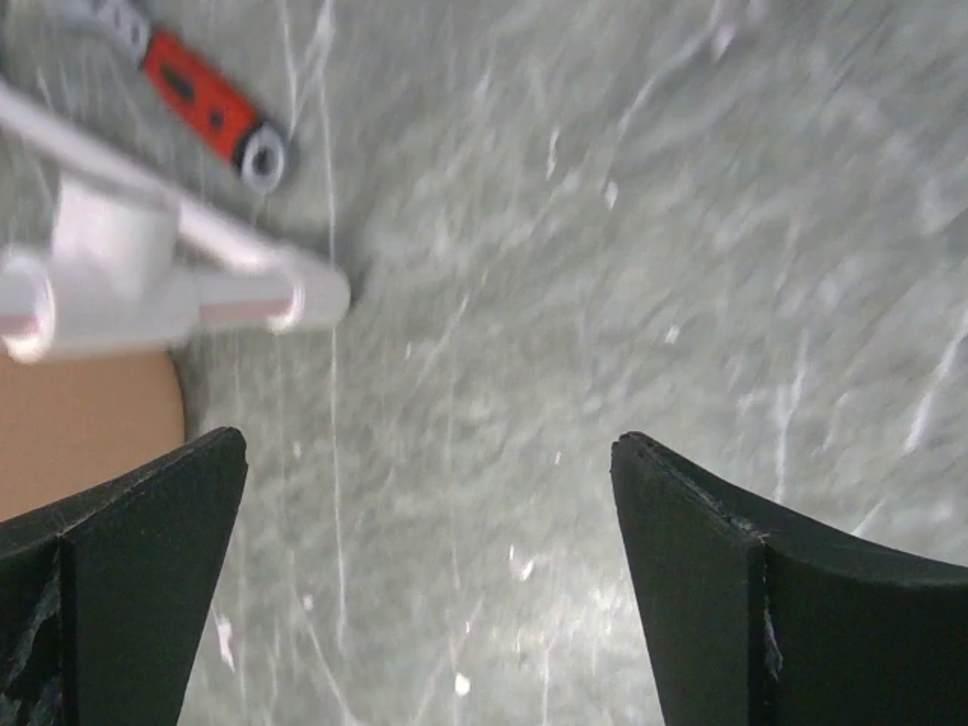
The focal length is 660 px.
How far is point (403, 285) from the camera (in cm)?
34.6
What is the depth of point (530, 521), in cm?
32.5
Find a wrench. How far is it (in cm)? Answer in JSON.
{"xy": [203, 97], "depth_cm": 37.7}
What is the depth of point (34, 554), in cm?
7.7
